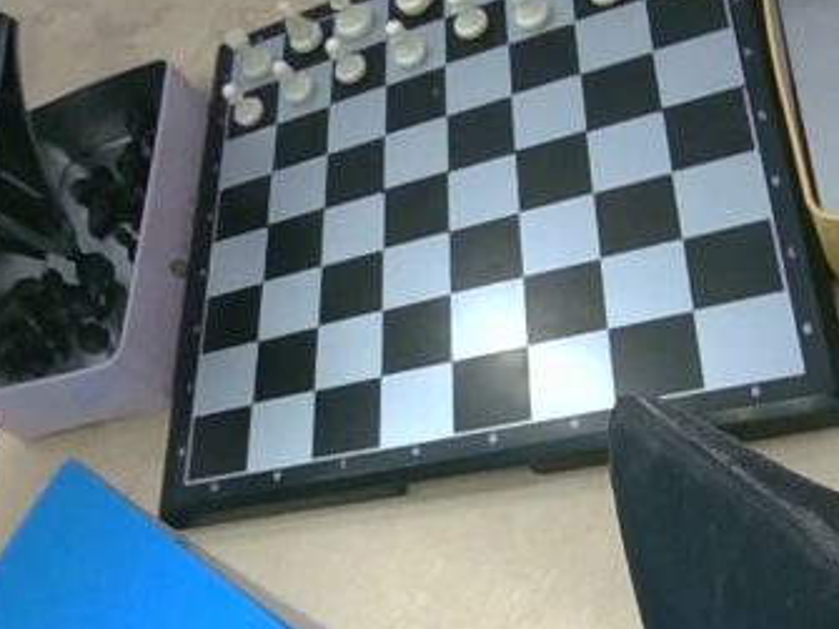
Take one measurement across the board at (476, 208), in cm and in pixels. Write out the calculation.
Actual size ≈ 27.5 cm
Edge pixels: (188, 276), (786, 137)
Size in the image = √((786 − 188)² + (276 − 137)²) = 614 px
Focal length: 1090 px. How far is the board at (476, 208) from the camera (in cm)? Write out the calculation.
Depth = focal length × actual size ÷ size in the image = 1090 × 27.5 ÷ 614 = 48.8 cm
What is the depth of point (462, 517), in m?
0.420
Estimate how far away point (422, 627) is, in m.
0.406
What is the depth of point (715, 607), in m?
0.112
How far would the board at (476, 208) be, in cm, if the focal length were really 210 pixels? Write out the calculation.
Depth = focal length × actual size ÷ size in the image = 210 × 27.5 ÷ 614 = 9.4 cm
